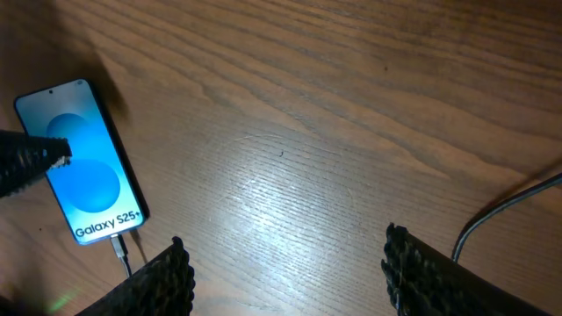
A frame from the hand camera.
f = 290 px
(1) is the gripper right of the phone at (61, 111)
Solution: Yes.
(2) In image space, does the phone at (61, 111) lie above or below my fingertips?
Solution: Above.
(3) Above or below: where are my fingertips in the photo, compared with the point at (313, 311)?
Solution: Above.
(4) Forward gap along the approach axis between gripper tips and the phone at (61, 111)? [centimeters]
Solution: Approximately 19.3 cm.
